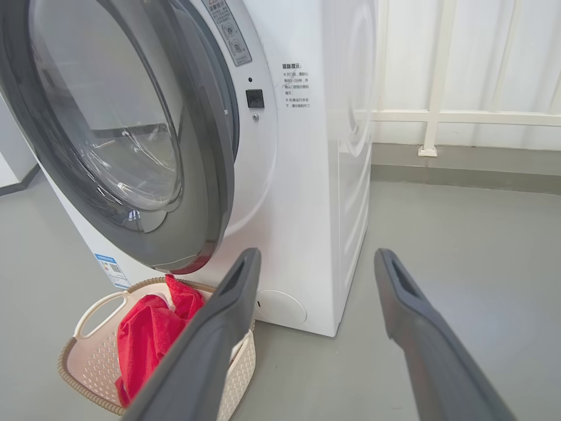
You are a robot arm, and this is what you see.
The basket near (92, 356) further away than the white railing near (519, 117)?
nope
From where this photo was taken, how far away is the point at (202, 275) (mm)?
559
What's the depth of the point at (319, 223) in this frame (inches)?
15.3
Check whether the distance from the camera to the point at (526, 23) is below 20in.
nope
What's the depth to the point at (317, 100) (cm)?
30.5
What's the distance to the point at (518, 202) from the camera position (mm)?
812
